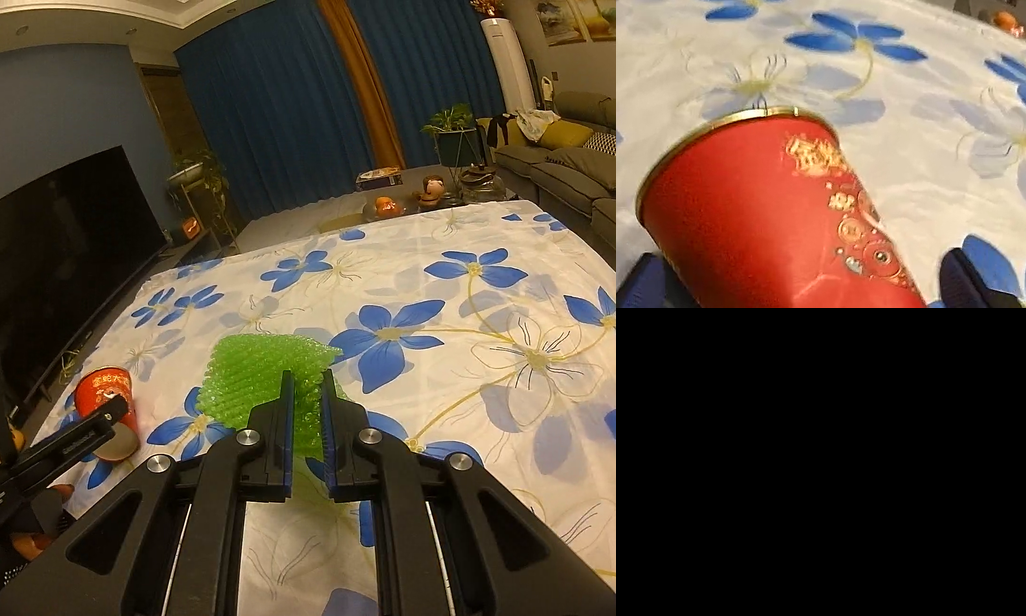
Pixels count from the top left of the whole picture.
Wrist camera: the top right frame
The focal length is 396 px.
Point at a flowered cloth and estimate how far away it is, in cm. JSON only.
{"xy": [936, 144], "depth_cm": 22.8}
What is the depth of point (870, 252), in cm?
10.6
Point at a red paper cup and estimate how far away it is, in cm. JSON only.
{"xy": [767, 252], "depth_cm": 10.2}
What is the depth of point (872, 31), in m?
0.328
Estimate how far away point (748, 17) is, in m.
0.318
